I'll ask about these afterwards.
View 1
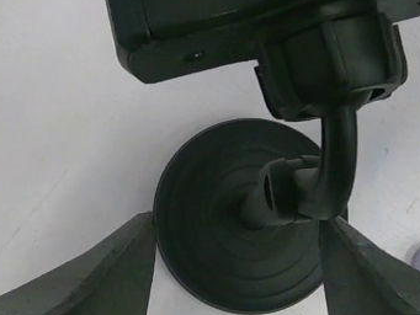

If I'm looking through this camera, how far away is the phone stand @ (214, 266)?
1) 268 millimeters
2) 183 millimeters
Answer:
1
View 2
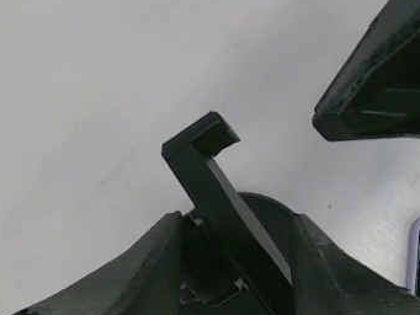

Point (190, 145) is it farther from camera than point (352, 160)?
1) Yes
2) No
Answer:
2
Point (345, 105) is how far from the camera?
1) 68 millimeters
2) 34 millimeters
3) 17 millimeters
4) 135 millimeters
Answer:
4
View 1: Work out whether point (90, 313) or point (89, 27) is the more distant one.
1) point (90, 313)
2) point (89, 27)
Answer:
2
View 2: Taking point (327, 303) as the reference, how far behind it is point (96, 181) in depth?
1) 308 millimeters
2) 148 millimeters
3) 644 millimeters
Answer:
1
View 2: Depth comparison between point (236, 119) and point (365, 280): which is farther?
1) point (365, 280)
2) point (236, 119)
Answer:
2
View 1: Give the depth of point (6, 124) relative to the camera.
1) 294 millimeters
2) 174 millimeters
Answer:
1
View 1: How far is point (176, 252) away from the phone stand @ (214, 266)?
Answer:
23 millimeters
